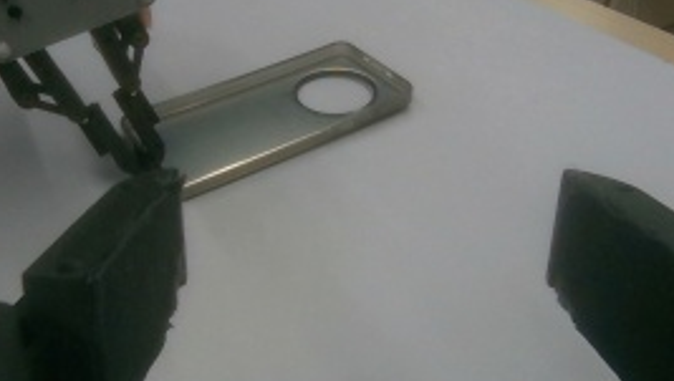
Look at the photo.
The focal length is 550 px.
Query: What is the depth value of the case at (291,112)? Answer in cm. Tell me briefly.
Result: Roughly 34.0 cm from the viewpoint.
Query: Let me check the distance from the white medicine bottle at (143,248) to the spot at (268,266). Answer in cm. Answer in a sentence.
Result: I can't tell, because I don't see any white medicine bottle.
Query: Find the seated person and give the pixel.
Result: This image doesn't seem to have a seated person in it.
